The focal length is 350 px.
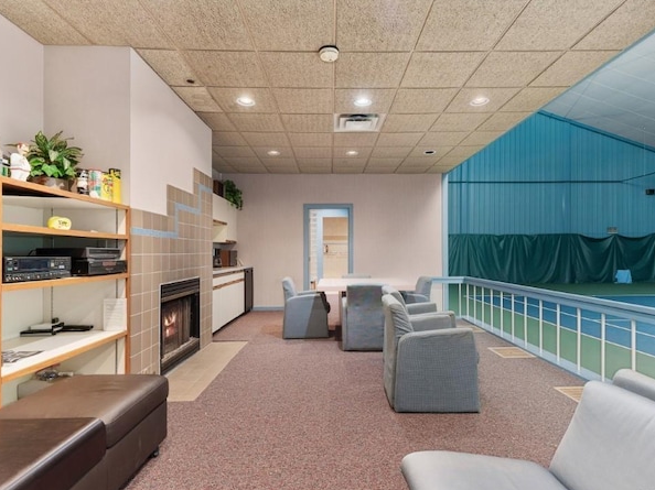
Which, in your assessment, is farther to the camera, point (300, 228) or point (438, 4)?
point (300, 228)

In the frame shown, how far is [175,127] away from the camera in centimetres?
359

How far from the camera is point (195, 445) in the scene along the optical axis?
214 centimetres

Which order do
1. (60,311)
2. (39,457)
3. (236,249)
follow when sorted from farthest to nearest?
1. (236,249)
2. (60,311)
3. (39,457)

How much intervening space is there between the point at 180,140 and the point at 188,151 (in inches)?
8.3

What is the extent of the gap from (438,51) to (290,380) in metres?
3.11

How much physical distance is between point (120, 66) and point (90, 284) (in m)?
1.74

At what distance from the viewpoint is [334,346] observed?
4.32m

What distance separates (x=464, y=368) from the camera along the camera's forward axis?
8.13ft

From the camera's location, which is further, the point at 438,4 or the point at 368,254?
the point at 368,254

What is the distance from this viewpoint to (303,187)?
283 inches

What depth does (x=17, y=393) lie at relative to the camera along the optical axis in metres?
2.33

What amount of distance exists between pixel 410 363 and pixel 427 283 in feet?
8.92

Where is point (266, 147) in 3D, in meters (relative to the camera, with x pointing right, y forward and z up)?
(-0.94, 5.37, 1.51)

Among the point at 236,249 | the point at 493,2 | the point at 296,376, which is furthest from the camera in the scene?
the point at 236,249

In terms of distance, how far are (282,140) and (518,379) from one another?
163 inches

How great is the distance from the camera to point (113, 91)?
9.28 ft

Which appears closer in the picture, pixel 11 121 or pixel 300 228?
pixel 11 121

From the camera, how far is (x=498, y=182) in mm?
11810

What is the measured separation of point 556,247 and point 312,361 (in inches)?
462

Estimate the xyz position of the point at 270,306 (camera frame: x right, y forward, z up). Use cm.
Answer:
(-115, 711, -126)

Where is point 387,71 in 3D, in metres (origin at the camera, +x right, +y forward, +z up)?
(0.54, 3.11, 1.57)

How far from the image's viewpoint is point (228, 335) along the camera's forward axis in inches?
198
